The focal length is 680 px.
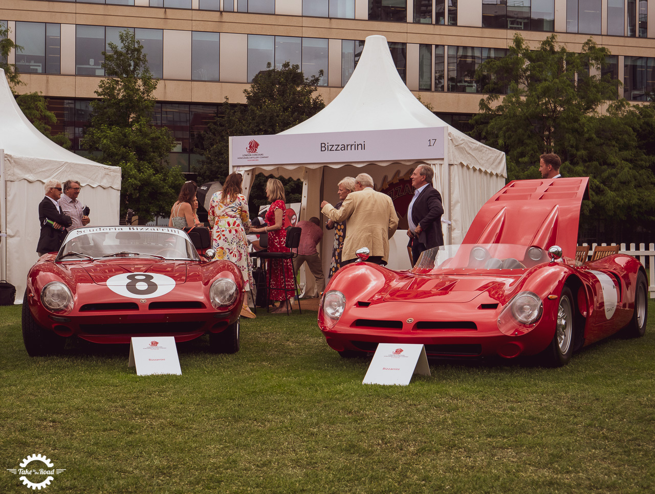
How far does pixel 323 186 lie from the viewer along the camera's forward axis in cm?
1280

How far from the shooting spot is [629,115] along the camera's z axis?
22.9m

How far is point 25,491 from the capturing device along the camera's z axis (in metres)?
2.56

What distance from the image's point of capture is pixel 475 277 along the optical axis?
209 inches

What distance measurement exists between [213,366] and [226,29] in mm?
28250

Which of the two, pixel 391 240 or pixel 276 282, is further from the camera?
pixel 391 240

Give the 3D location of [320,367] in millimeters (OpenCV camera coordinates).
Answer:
(-53, 916, 5145)

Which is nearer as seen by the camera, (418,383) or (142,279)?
(418,383)

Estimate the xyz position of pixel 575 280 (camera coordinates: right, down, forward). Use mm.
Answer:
(1884, 255, 5145)

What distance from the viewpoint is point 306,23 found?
31547 millimetres

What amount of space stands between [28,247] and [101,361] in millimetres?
6577

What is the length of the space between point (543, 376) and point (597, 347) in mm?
1725

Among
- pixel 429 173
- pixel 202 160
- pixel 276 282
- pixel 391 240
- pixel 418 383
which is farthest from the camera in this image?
pixel 202 160

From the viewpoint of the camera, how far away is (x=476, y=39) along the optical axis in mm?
32750

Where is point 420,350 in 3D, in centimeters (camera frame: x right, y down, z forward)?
(62, 69, 454)

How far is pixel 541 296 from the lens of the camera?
15.1 feet

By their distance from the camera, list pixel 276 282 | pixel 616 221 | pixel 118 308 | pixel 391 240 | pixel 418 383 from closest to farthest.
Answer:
pixel 418 383 → pixel 118 308 → pixel 276 282 → pixel 391 240 → pixel 616 221

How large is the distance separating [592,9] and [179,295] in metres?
33.2

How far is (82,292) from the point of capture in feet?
17.2

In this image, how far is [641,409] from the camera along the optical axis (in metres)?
3.71

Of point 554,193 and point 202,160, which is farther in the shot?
point 202,160

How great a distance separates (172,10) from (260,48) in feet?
14.0

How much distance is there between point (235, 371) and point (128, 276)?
129cm
